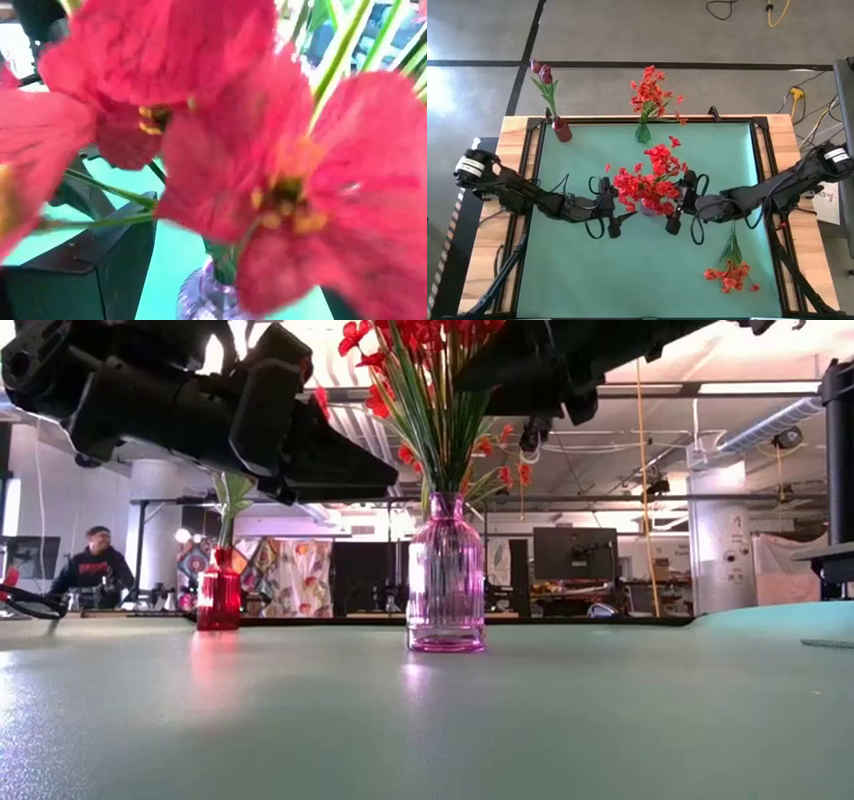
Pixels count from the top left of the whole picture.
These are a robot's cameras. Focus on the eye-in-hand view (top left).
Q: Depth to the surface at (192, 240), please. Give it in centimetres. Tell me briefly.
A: The depth of the surface at (192, 240) is 33.3 cm.
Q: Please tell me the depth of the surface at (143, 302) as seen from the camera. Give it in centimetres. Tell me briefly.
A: Relative to the camera, the surface at (143, 302) sits at a depth of 26.8 cm.
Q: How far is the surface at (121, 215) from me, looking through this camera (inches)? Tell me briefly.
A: Seen from the camera, the surface at (121, 215) lies at a depth of 3.2 in.
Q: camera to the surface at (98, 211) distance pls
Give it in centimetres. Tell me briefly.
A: In camera coordinates, the surface at (98, 211) has a depth of 19.5 cm.
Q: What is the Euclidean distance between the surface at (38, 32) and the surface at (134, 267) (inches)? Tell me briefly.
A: The real-world distance between the surface at (38, 32) and the surface at (134, 267) is approximately 8.7 in.
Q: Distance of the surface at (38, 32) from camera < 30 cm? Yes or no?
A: Yes
